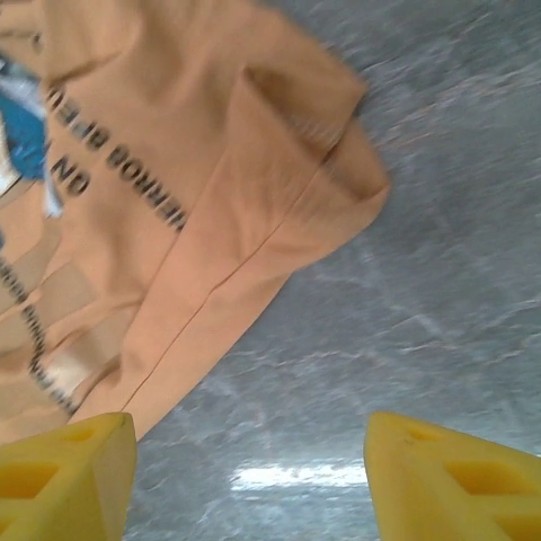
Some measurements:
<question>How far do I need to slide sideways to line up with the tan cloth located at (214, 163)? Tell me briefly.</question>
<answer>About 0.012m to the left, I think.</answer>
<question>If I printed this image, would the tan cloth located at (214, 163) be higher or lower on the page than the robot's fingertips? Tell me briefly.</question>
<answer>In the image, the tan cloth located at (214, 163) appears higher than the robot's fingertips.</answer>
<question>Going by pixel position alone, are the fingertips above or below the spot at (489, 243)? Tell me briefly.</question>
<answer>In the camera image, the fingertips are below the spot at (489, 243).</answer>
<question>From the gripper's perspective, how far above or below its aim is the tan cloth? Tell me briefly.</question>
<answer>0.039m up in the tool frame.</answer>
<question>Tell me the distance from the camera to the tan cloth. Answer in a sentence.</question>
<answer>I'd say 0.149m.</answer>
